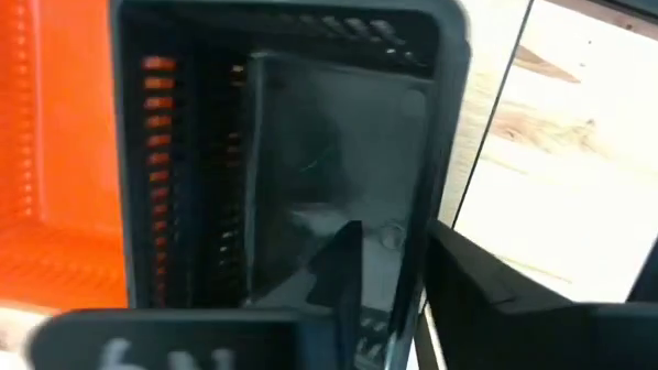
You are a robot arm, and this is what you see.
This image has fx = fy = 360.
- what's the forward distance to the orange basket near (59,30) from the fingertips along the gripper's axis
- 150 millimeters
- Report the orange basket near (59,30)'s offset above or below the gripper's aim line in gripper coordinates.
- 62 millimeters up
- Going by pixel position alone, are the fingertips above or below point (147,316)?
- above
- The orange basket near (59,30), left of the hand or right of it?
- left
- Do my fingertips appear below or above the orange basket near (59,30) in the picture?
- below
